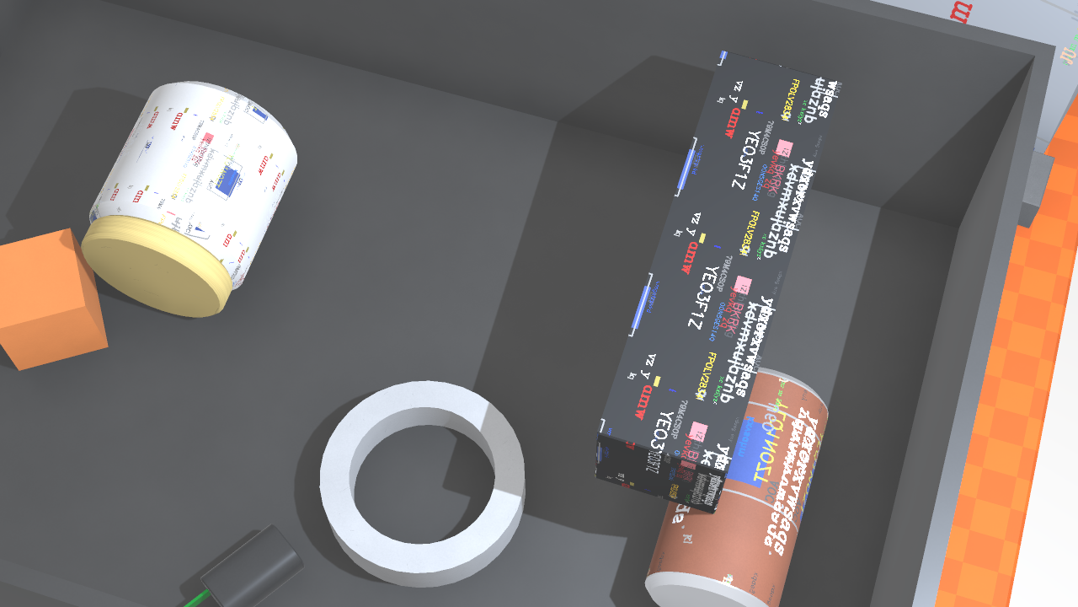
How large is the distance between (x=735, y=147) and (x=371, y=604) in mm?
297

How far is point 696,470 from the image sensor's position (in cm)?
73.2

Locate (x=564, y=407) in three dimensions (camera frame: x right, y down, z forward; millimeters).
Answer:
(14, 57, 885)

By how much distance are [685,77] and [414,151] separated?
17.3 cm

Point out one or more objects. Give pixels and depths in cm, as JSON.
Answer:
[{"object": "box", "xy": [715, 282], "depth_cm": 75.5}, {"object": "jar", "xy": [189, 198], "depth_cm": 84.8}]

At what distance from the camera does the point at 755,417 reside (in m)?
0.810

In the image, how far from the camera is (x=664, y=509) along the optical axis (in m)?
0.857

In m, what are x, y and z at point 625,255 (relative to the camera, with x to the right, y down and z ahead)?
(0.049, -0.028, 0.928)

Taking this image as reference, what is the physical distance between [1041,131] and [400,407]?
402 millimetres

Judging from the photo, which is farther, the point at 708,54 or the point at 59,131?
the point at 59,131

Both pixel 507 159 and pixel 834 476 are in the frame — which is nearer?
pixel 834 476

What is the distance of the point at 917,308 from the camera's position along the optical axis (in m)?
0.911

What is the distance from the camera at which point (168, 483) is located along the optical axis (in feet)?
2.843

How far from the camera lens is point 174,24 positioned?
1006 millimetres

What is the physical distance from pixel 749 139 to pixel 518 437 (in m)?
0.211

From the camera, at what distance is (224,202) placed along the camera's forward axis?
85.8cm

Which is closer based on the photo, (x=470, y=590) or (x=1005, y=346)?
(x=470, y=590)

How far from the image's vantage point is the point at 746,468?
797 millimetres
